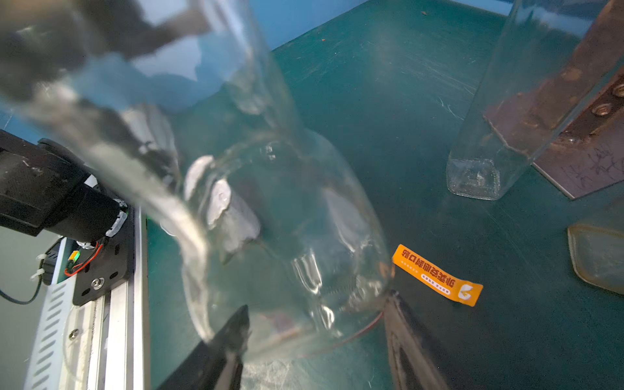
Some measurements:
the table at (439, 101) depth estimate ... 34.8 centimetres
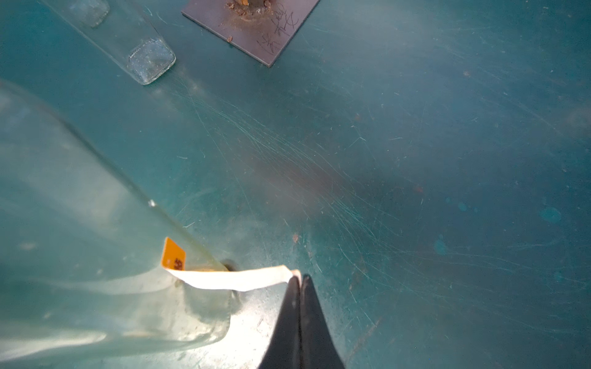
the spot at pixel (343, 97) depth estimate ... 24.4 centimetres
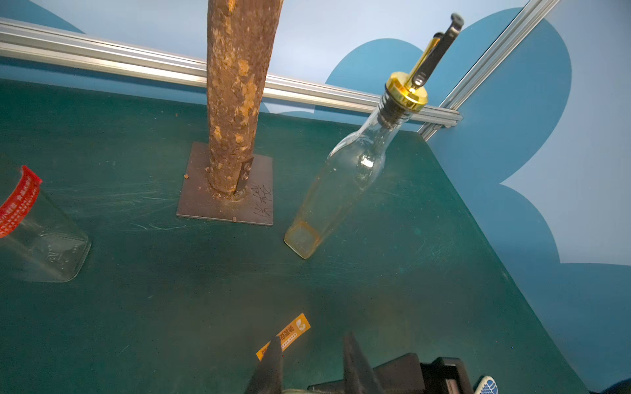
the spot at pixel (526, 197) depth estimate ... 52.2 centimetres
